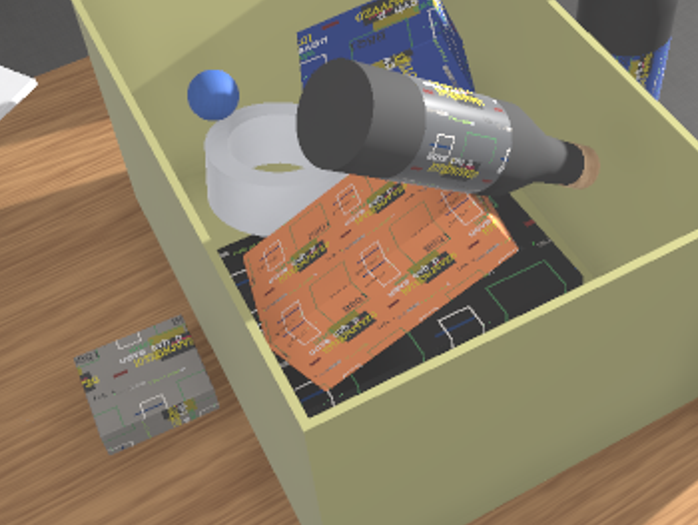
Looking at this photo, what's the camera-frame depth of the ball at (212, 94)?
Around 82.1 cm.
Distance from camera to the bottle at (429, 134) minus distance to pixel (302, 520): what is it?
Around -16.6 cm.
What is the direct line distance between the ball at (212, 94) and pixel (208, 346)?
Around 19.6 cm.
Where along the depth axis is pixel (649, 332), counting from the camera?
Around 67.7 cm.
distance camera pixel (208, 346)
Around 86.0 cm.
